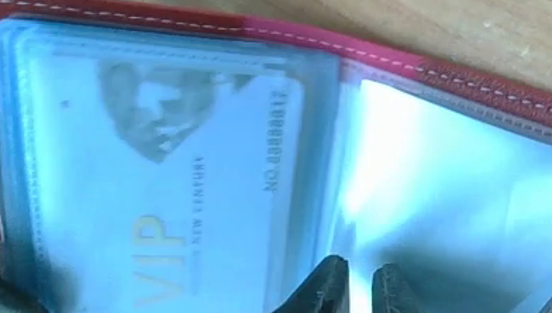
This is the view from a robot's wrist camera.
The distance between the lens and the pale silvery credit card located at (159, 188) is 0.14 m.
The camera is separated from the point at (262, 309) by 0.16 m.
The distance from the camera to the point at (113, 95) is 0.13 m.
